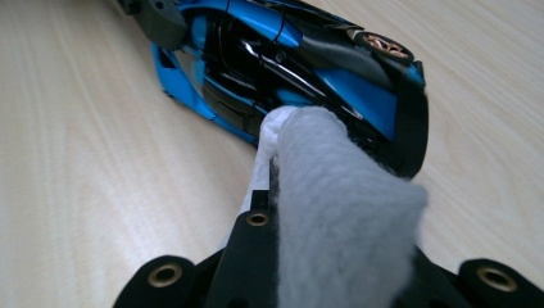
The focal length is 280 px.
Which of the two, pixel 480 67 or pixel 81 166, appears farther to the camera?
pixel 480 67

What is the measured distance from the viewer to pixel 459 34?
0.652ft

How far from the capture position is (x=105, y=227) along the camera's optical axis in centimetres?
12.5

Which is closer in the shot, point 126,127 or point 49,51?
point 126,127

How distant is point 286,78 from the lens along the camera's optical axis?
3.80 inches

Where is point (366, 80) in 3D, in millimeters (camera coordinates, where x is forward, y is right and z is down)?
(90, 31, -24)

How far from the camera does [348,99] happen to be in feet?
0.309

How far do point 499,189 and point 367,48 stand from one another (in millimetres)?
110

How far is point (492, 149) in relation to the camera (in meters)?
0.150

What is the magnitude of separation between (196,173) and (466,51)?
19.5 centimetres

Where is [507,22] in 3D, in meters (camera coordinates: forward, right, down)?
(0.207, 0.176, -0.098)

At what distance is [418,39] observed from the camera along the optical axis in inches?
7.68

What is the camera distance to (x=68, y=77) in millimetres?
170

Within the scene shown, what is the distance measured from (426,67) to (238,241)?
0.177 metres

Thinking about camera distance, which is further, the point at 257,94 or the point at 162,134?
the point at 162,134

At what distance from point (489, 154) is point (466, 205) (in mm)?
37

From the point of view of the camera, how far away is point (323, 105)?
96 millimetres

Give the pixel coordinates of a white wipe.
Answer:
(340,217)
